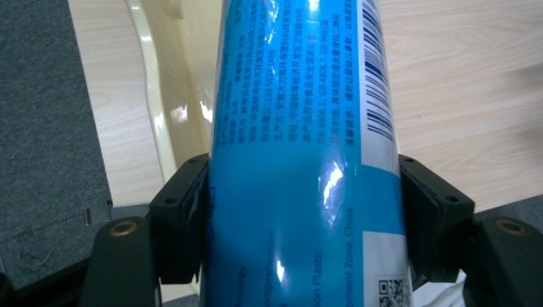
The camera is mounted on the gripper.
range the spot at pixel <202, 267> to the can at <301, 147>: 4 cm
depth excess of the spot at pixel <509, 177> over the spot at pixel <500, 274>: 34 cm
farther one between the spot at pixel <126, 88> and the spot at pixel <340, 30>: the spot at pixel <126, 88>
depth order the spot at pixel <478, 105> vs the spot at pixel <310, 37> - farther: the spot at pixel <478, 105>
